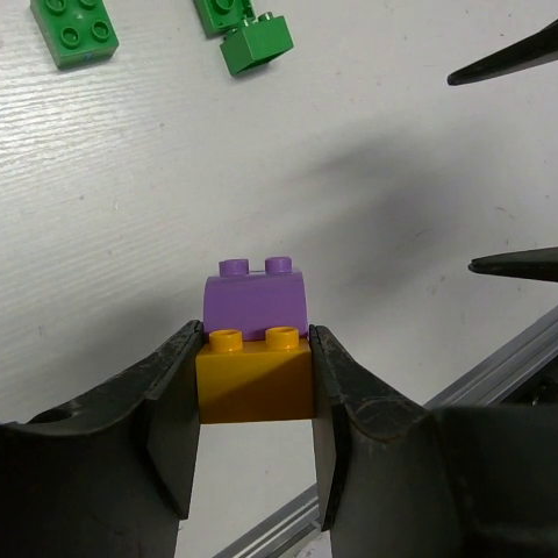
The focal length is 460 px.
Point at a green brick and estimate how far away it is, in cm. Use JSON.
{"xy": [254, 43], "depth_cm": 26.7}
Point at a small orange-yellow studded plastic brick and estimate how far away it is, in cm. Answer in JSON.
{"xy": [251, 380], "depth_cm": 12.3}
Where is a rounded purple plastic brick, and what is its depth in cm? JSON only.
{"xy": [279, 264], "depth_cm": 15.5}
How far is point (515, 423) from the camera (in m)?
0.033
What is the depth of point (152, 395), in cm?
8.7
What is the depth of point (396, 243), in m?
0.385
